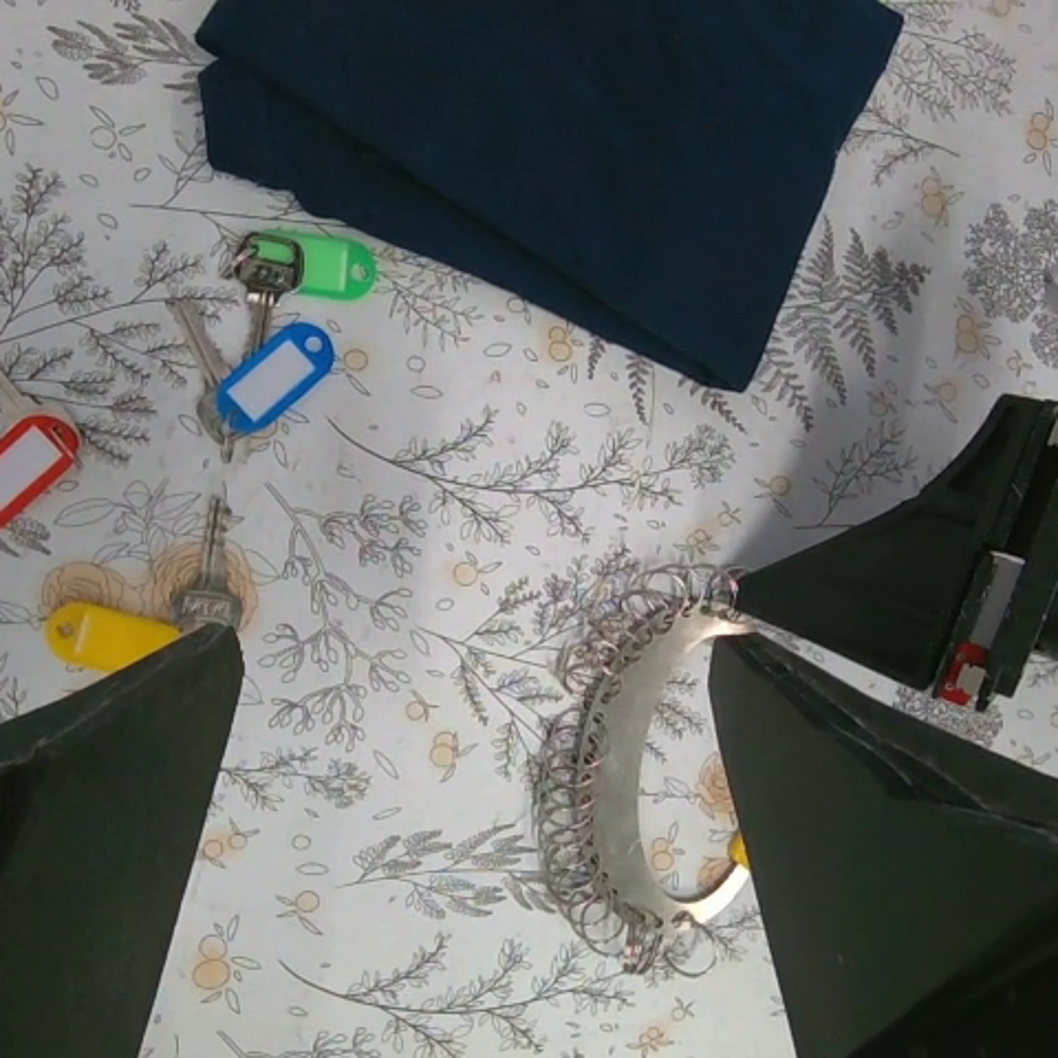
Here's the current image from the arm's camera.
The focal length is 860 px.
Q1. For someone being photographed and looking back at this camera, is the yellow tag near (93, 638) on their left or right?
A1. Right.

Q2. Slicing the image top to bottom at a point between the blue-tagged key near (294, 362) and the red tag near (34, 452), would the red tag near (34, 452) be in the left or right half?
A2. Left.

Q3. If this photo were flipped horizontally, which side of the red tag near (34, 452) would the blue-tagged key near (294, 362) appear on, right or left?
A3. Left.

Q4. Does dragging the green-tagged key near (338, 263) leftward take it away from the middle of the image?
A4. Yes.

